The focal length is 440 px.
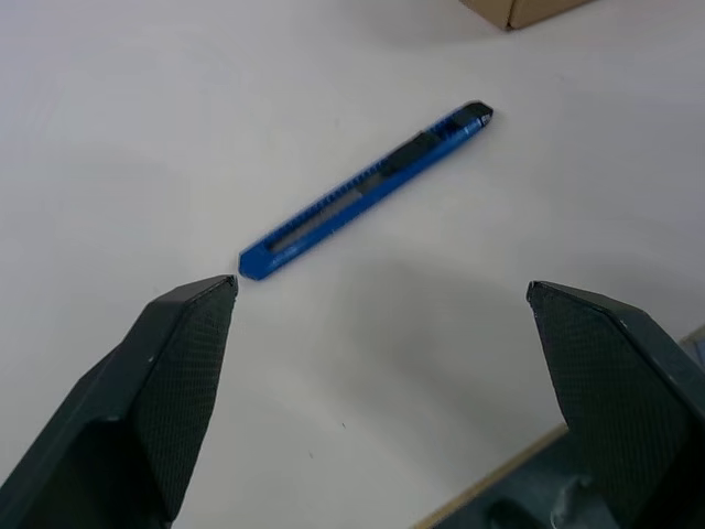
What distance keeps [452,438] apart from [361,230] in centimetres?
8.6

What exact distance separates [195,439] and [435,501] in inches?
3.13

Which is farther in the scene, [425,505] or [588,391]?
[425,505]

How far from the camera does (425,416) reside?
0.437ft

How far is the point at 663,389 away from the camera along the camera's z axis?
2.39 inches

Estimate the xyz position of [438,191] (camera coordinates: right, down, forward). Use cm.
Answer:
(3.6, -3.1, 18.2)

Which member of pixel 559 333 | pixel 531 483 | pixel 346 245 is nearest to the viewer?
pixel 559 333

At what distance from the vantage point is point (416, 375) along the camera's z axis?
5.50 inches

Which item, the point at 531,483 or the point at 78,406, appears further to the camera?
the point at 531,483

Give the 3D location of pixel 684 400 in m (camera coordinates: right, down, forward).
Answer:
(0.045, 0.018, 0.058)

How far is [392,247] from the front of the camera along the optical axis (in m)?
0.17

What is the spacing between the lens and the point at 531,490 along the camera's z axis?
0.414 ft

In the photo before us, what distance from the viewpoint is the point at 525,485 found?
4.98 inches

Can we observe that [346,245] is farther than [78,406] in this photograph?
Yes

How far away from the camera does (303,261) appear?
0.574 feet

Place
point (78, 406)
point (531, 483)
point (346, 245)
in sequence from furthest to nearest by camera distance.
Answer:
point (346, 245) → point (531, 483) → point (78, 406)

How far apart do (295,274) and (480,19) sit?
18.6 cm

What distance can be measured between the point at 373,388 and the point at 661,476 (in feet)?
0.29

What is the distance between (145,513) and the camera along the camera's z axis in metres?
0.06

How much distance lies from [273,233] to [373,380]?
2.98 inches

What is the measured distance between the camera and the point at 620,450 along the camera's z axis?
68 millimetres

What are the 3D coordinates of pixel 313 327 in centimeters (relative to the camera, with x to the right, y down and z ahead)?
(-1.4, 2.2, 15.5)

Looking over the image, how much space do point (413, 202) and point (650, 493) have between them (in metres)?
0.14
